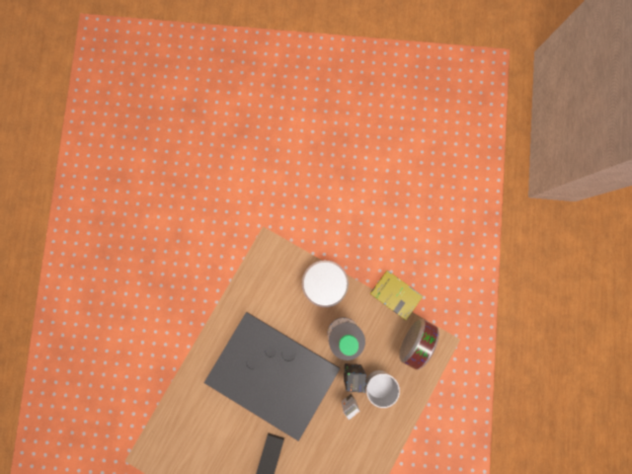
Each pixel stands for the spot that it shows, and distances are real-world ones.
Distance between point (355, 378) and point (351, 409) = 5.5 centimetres
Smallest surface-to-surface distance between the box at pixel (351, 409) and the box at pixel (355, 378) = 2.3 centimetres
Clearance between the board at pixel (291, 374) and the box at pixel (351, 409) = 3.3 centimetres
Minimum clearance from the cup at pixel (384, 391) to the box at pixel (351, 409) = 2.3 centimetres
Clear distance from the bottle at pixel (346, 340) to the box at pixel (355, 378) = 2.4 centimetres
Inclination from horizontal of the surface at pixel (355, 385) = 0°
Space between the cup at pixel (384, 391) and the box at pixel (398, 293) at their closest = 10.1 centimetres
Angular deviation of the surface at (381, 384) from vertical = 90°
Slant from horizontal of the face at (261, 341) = 0°
